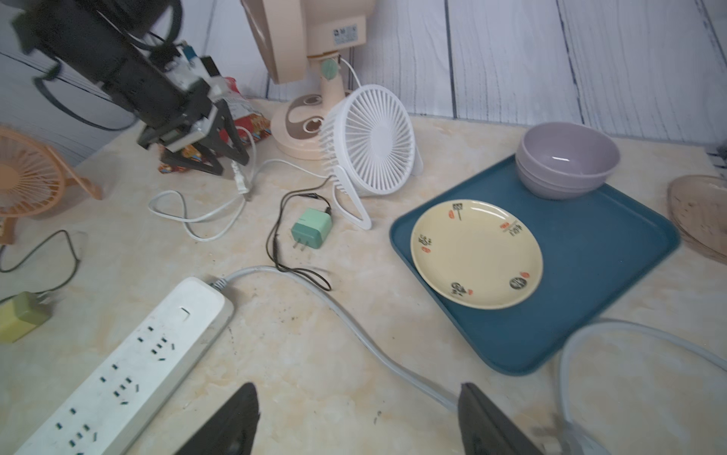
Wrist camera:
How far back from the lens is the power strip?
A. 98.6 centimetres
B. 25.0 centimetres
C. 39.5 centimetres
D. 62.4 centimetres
B
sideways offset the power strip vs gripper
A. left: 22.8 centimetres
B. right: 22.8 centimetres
A
